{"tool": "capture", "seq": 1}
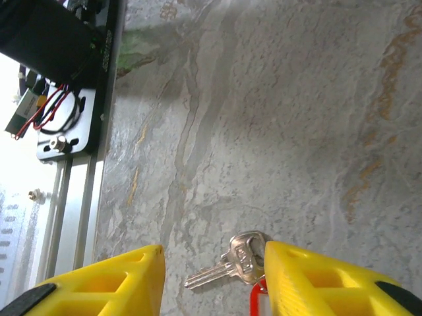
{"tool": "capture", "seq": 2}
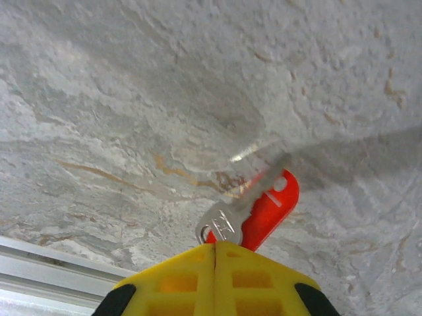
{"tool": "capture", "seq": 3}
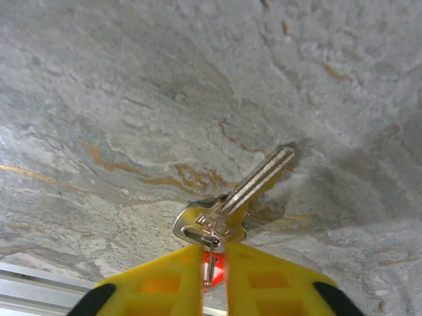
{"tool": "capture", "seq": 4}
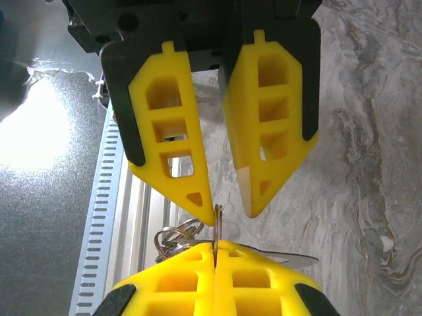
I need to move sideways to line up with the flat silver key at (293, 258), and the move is 109 millimetres right.
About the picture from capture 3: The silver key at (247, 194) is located 28 millimetres from the end effector's fingertips.
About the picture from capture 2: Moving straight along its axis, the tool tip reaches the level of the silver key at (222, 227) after 16 millimetres.
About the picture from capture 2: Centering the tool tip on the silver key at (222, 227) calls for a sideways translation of 3 millimetres right.
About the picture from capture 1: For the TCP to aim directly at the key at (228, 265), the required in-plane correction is 8 millimetres right and 40 millimetres down.
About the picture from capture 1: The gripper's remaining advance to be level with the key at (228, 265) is 32 millimetres.
